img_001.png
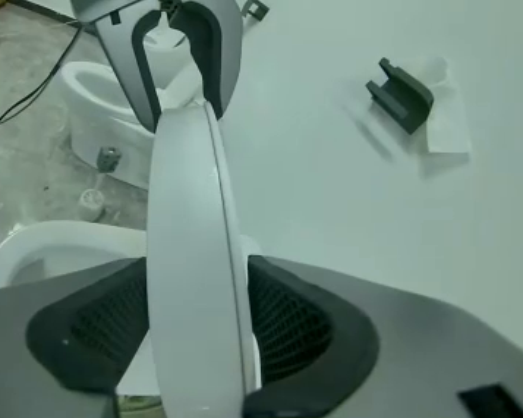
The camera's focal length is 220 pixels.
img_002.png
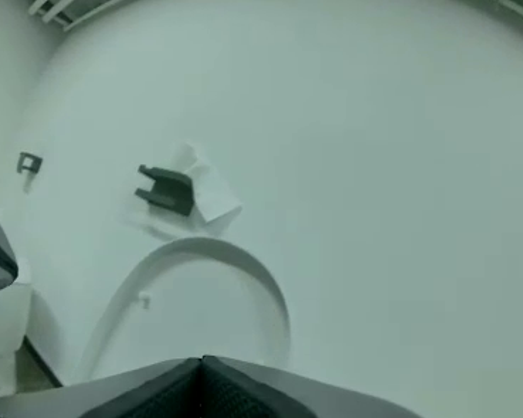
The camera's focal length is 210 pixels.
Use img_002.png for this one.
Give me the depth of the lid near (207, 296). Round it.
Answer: 36 cm.
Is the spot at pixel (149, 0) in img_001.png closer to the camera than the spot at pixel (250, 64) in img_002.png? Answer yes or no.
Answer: Yes.
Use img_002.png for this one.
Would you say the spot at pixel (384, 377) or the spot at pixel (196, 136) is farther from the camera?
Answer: The spot at pixel (196, 136).
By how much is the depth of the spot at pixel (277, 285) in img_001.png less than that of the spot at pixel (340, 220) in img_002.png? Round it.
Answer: 43 cm.
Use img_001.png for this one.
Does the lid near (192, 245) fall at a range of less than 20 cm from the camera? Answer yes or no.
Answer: Yes.
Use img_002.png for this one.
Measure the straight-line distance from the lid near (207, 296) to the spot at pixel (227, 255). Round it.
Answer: 9 cm.
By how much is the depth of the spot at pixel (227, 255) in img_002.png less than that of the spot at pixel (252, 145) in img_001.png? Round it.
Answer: 57 cm.
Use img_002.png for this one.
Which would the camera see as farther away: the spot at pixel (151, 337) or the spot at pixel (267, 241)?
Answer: The spot at pixel (267, 241).
